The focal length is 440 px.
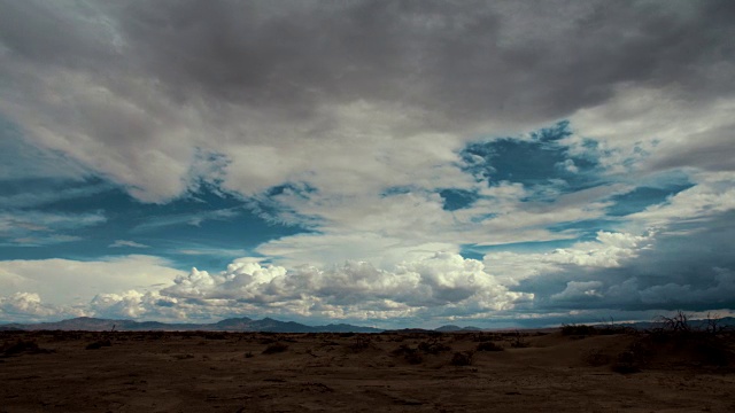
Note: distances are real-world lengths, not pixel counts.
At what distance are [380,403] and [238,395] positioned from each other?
3.70 m

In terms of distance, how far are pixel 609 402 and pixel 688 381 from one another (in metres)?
4.19

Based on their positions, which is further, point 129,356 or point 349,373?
point 129,356

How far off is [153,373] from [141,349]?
1076 cm

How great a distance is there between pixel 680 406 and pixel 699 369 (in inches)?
246

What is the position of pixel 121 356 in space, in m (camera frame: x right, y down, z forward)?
(-11.22, 6.83, 19.88)

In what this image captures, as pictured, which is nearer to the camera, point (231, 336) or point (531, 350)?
point (531, 350)

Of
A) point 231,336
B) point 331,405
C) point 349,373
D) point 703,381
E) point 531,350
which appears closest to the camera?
point 331,405

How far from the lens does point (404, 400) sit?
10.2m

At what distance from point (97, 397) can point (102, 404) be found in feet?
2.82

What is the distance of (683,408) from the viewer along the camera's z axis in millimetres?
8898

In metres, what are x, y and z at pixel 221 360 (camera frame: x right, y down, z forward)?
(-6.40, 6.75, 19.06)

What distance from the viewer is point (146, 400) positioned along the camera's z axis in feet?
34.6

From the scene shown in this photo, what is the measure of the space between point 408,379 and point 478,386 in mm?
2520

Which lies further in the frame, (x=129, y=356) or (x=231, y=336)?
(x=231, y=336)

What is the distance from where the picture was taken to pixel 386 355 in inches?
766

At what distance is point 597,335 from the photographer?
67.0ft

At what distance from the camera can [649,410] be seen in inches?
351

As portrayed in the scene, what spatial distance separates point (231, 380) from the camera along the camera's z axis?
13.5 metres

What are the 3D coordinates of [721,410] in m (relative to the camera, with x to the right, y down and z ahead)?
(7.08, 4.07, 8.72)

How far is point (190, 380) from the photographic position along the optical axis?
13.4 m

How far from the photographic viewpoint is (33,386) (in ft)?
40.0

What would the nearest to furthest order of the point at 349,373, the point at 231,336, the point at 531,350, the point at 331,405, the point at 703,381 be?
the point at 331,405
the point at 703,381
the point at 349,373
the point at 531,350
the point at 231,336
